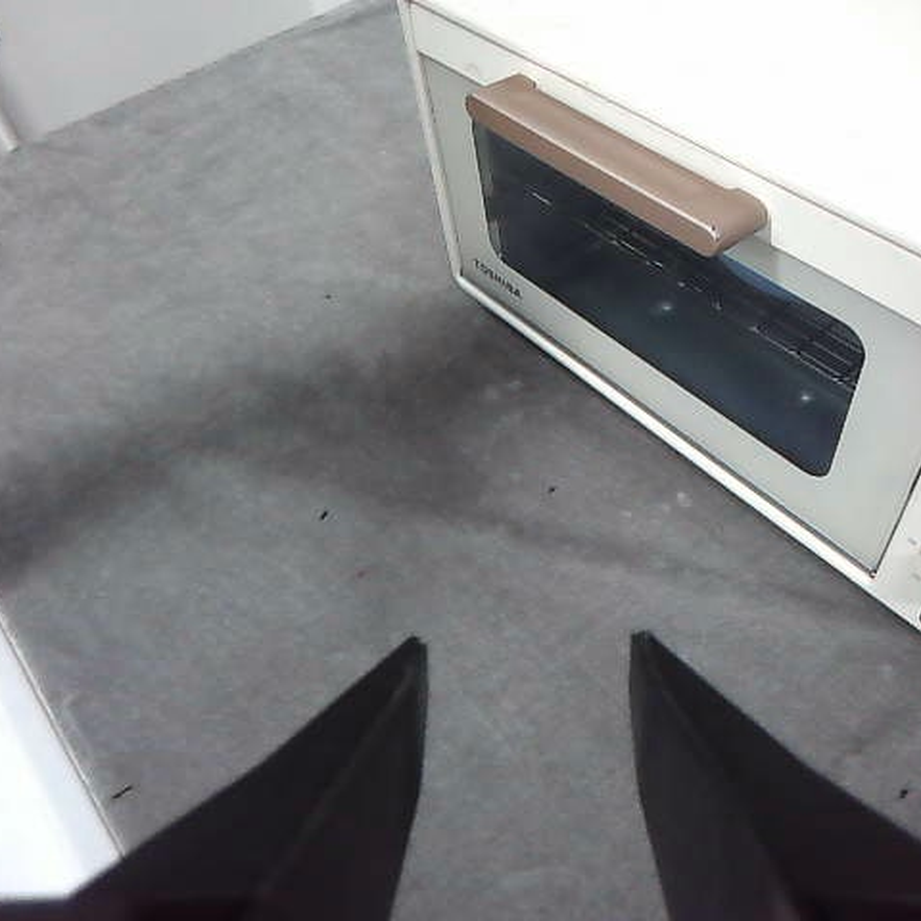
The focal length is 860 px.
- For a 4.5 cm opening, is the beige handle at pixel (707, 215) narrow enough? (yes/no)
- yes
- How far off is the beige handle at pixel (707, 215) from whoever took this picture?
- It's 29.2 cm away.
